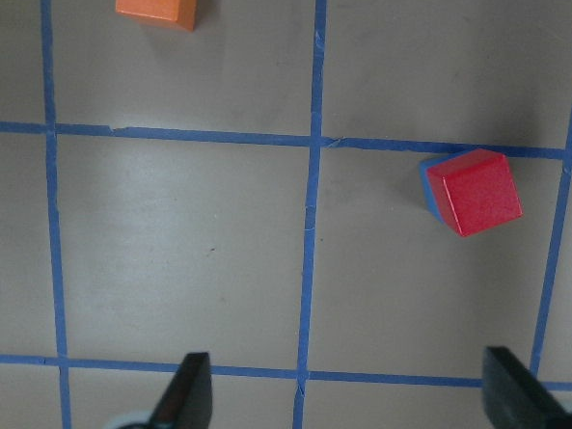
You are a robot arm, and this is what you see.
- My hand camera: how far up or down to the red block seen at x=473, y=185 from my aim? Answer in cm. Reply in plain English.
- 4.7 cm up relative to the gripper axis.
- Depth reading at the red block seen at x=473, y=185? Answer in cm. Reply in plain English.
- That's 33.0 cm.
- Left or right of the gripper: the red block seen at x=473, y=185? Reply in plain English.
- For the red block seen at x=473, y=185, it's right.
